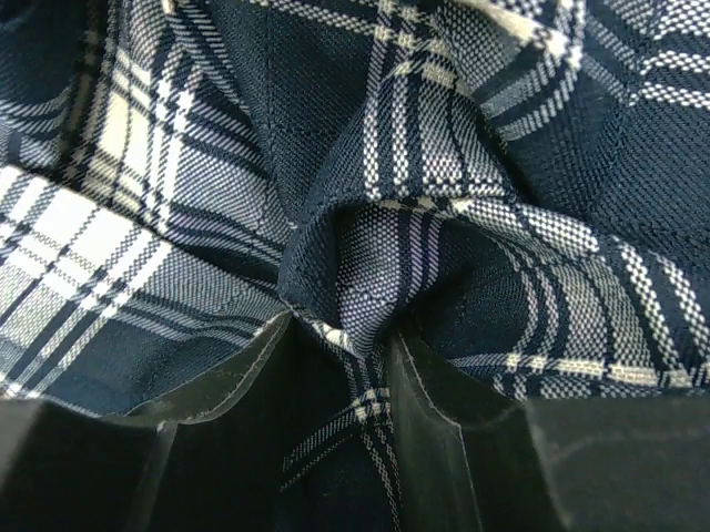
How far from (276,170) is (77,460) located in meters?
0.093

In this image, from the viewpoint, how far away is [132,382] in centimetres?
13.6

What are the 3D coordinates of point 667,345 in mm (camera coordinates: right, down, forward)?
(71, 18, 99)

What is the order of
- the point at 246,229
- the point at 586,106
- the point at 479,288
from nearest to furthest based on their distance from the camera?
the point at 586,106, the point at 479,288, the point at 246,229

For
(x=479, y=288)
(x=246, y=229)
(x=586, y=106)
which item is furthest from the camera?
(x=246, y=229)

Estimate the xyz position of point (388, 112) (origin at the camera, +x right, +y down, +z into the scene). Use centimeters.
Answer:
(0.7, -3.7, 10.2)

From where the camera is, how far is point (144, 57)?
0.125 metres

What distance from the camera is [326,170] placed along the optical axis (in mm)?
108

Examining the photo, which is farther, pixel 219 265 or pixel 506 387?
pixel 219 265

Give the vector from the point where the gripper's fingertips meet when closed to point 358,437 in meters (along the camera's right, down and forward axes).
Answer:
(0.006, 0.029, -0.024)

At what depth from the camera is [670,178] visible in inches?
3.75

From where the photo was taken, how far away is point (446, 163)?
0.328 feet

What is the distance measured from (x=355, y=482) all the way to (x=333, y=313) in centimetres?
5.1

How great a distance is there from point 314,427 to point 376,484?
0.94 inches

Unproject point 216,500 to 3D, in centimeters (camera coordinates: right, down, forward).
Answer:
(-2.3, 3.7, 6.9)

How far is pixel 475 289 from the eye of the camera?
0.391 feet

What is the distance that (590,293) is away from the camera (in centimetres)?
10.6

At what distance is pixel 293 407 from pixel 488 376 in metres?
0.056

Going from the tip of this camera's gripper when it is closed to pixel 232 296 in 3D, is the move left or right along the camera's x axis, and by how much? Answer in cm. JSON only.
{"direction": "left", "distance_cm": 3.6}

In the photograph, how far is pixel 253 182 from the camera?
13.5 centimetres

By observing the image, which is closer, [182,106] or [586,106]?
[586,106]

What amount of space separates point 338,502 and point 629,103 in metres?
0.127

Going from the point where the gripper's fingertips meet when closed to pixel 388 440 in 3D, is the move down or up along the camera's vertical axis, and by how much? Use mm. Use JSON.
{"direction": "down", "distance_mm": 29}

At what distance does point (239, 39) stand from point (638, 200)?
0.106m

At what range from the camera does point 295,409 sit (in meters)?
0.127

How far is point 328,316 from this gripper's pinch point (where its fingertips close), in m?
0.038

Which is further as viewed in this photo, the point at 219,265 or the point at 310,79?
the point at 219,265
